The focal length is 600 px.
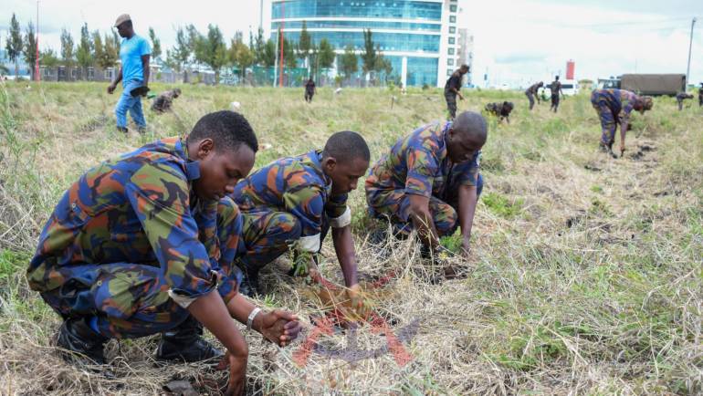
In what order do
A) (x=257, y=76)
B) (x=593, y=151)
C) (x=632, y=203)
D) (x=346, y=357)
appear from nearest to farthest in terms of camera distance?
(x=346, y=357) → (x=632, y=203) → (x=593, y=151) → (x=257, y=76)

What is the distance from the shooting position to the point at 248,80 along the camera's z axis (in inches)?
1774

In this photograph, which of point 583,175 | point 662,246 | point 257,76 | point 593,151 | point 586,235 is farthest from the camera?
point 257,76

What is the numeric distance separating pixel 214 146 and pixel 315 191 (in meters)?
1.07

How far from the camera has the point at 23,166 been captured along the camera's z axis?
11.9 feet

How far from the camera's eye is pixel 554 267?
2924mm

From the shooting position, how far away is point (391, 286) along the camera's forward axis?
11.1 feet

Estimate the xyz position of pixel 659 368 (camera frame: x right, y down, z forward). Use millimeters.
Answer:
(1100, 608, 2145)

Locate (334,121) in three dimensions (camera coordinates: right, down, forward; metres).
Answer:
(-0.26, -1.19, 9.38)

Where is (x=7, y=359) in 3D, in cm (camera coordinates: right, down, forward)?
(-123, 58, 215)

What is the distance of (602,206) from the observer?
5520 mm

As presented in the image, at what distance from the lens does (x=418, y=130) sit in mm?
3969

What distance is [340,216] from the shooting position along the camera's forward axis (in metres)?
3.22

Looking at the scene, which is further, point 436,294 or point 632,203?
point 632,203

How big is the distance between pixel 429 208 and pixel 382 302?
1.07 metres

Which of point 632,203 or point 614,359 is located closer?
point 614,359

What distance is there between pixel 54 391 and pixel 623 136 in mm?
9116

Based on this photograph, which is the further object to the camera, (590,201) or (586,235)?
(590,201)

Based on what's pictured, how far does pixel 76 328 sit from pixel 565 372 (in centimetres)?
180

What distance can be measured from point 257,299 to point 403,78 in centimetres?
6581

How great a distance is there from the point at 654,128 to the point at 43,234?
12.7 metres

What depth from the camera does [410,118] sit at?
1212 cm

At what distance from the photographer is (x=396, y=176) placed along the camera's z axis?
4242 mm
